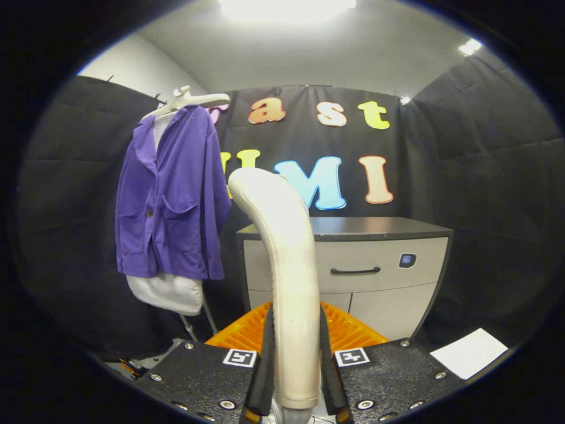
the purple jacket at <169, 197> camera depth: 448 mm
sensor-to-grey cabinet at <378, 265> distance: 376 mm
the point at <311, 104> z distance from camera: 995 mm
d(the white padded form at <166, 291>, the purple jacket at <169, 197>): 311 mm
